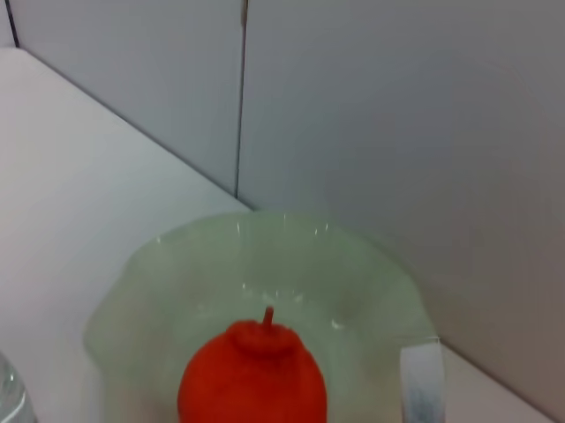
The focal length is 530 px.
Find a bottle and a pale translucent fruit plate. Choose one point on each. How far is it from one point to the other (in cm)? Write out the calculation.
Bottle: at (16, 410), depth: about 22.4 cm
Pale translucent fruit plate: at (213, 272), depth: about 39.5 cm
Difference across the image: about 6.9 cm
Depth difference = 39.5 - 22.4 = 17.1 cm
Total distance = sqrt(difference across the image^2 + depth difference^2) = sqrt(6.9^2 + 17.1^2) = 18.4 cm
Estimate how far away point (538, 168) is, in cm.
29.3
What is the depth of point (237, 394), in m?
0.297
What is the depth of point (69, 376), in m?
0.354
